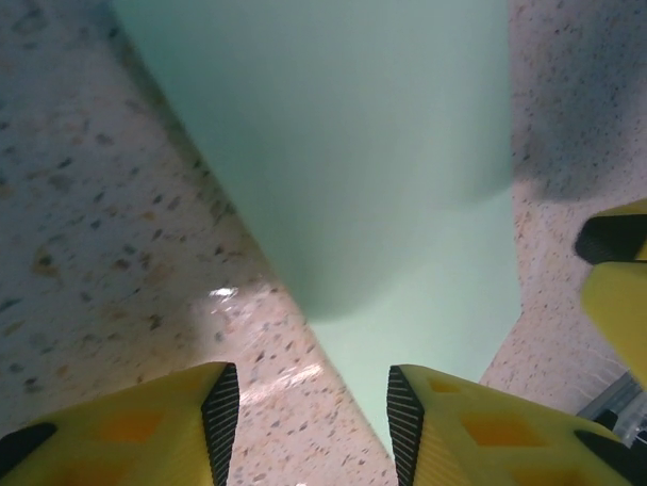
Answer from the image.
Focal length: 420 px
How far is the mint-green paper at pixel x=342, y=99 from the end effector fingertips?
6.5 centimetres
